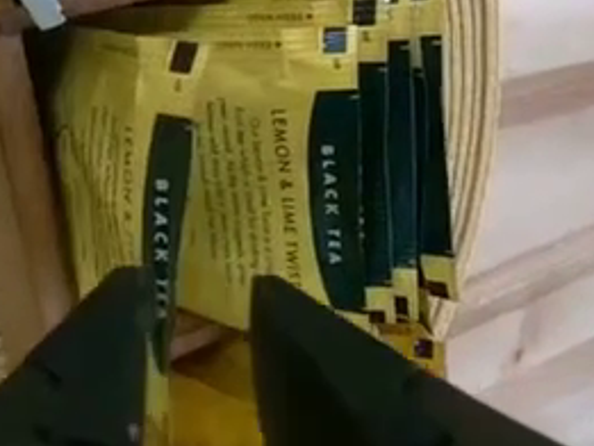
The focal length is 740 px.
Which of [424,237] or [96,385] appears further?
[424,237]

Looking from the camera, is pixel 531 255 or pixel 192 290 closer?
pixel 192 290

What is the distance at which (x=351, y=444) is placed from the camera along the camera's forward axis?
0.07m

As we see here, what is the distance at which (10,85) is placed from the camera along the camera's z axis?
0.12 meters

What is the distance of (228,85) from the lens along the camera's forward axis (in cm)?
12.7

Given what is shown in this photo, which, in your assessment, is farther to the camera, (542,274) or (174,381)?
(542,274)

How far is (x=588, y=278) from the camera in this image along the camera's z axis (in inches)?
14.08

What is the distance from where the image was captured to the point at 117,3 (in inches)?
5.00

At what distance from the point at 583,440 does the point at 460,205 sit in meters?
0.17

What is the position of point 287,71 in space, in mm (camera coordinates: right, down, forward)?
(-2, -26, 126)

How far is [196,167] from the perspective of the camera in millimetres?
133

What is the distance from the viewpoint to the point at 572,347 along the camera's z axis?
1.201ft

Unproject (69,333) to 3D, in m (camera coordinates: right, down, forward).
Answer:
(-0.025, 0.012, 0.079)

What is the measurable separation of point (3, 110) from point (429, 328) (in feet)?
0.30

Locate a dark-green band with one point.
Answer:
(165, 226)

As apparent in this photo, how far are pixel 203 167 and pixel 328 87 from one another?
0.03 meters

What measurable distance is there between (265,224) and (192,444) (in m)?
0.05

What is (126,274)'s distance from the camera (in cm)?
10.0
